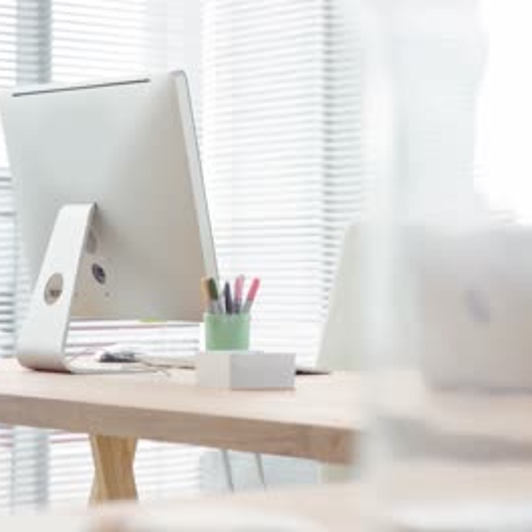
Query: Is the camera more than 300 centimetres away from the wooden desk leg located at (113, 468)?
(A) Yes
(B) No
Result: A
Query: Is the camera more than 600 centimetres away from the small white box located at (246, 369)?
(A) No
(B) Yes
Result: A
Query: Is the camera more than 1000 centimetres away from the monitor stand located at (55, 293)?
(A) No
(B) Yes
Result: A
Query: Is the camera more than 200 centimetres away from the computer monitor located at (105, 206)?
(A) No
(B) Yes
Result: B
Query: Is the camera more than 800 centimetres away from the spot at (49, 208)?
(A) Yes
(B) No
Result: B
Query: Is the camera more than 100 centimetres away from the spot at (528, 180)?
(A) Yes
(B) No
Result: A
